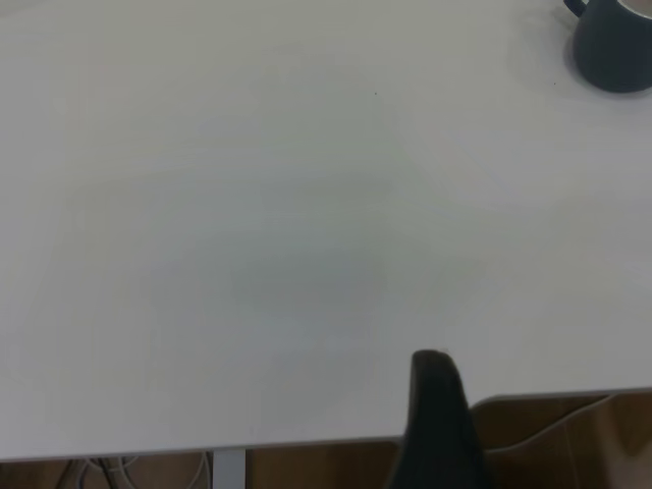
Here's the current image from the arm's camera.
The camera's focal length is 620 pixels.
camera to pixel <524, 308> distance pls The z-distance from the camera to pixel <524, 308> is 48.9 cm.
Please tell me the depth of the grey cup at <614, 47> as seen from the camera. The depth of the grey cup at <614, 47> is 53.0 cm.
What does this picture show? It shows a mostly bare white tabletop with a dark mug at the top right, a dark finger-like piece at the bottom, and cables on a brown floor below.
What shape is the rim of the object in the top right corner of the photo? Round
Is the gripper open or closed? It isn't possible to tell, because only one dark finger-like piece is in view.
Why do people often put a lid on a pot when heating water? A lid traps heat so the water boils sooner.
